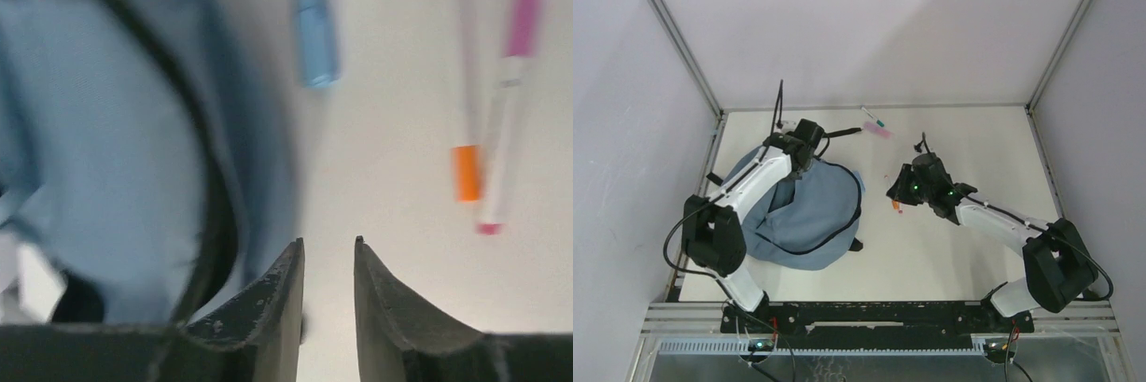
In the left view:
the orange-banded marker seen at column 467, row 171 distance (gripper tips)	111 millimeters
the pink marker seen at column 505, row 129 left or right of hand	Right
fingertip plane to the pink marker seen at column 505, row 129	83 millimeters
